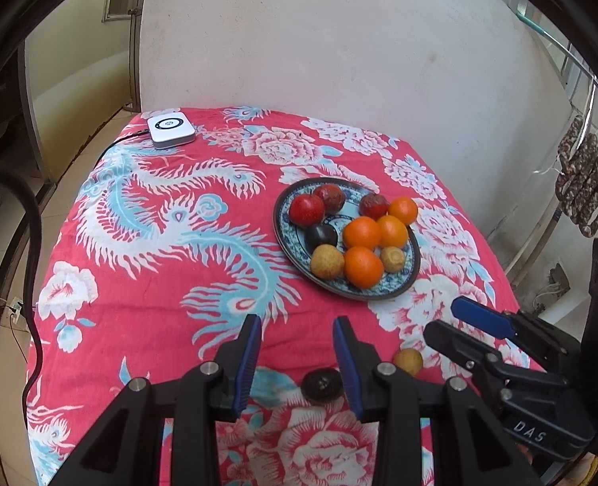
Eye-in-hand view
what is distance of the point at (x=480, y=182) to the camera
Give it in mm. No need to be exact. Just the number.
631
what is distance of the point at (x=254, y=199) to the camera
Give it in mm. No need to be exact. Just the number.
237
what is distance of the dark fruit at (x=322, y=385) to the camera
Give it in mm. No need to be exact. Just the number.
123
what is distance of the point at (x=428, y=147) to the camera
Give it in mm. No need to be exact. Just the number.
508
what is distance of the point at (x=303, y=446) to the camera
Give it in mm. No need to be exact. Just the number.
109
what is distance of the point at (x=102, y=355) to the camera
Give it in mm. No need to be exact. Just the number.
110
